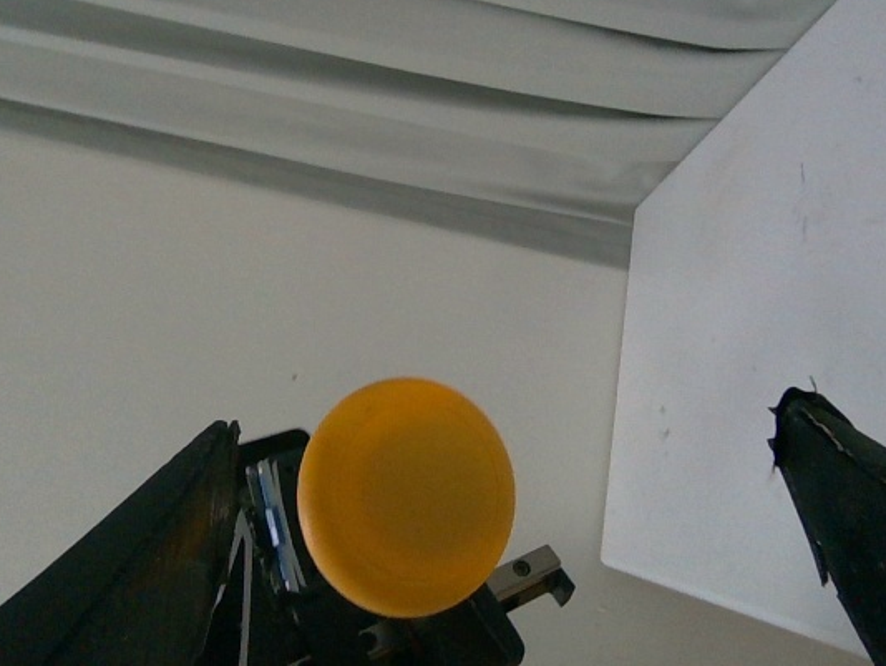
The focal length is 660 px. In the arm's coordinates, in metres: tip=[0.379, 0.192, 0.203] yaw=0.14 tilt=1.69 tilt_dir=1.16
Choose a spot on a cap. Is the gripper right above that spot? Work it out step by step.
Cap: pixel (405, 490)
Going straight down, the gripper lands at: (477, 423)
Gap right in the image ≈ -0.012 m
Gap up in the image ≈ -0.001 m
Image right, in the arm's axes = (cos(yaw), sin(yaw)) = (cos(0.14), sin(0.14)) = (0.990, 0.140)
Image up, in the arm's axes = (-sin(yaw), cos(yaw)) = (-0.140, 0.990)
Move = gap right × image right + gap up × image up = -0.012 × (0.990, 0.140) + (-0.001) × (-0.140, 0.990) = (-0.012, -0.003) m
Target = tip + move = (0.379, 0.192) + (-0.012, -0.003) = (0.367, 0.189) m
Length of the move = √((-0.012)² + (-0.003)²) = 0.012 m
Lined up (within 0.02 m)? 0.012 < 0.02, so yes
